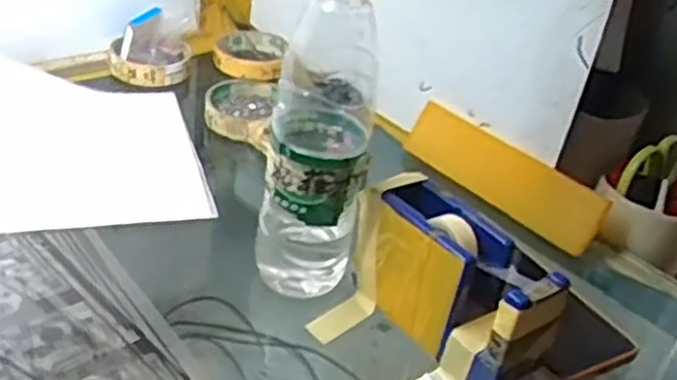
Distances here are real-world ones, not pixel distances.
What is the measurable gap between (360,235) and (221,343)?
24.1 centimetres

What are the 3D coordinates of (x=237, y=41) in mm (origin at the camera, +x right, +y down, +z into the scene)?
(-116, -170, 882)

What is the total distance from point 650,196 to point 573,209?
2.87 inches

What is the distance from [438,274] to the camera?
472mm

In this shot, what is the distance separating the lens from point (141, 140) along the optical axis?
2.194 feet

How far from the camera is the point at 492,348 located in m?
0.449

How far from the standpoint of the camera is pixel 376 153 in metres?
0.750

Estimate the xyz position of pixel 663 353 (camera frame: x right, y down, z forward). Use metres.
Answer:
(0.253, 0.128, 0.628)

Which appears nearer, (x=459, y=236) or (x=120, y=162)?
(x=459, y=236)

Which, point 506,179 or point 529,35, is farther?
point 506,179

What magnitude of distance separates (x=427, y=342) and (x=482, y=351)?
0.149ft

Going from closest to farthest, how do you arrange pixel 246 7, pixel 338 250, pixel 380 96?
pixel 338 250 < pixel 380 96 < pixel 246 7

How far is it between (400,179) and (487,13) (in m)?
0.193

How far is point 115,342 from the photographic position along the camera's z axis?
18.23 inches

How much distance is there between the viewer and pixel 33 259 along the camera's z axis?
51.9 centimetres

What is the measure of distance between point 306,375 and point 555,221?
0.829 ft

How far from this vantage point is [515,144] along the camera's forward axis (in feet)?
2.187

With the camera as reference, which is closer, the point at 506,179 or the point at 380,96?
the point at 506,179

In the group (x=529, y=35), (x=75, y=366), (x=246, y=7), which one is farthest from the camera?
(x=246, y=7)

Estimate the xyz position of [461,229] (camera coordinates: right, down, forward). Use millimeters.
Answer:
(74, 24, 475)

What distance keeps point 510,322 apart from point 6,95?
463mm

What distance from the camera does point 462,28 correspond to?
0.664 meters

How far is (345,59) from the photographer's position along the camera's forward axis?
47.2 cm
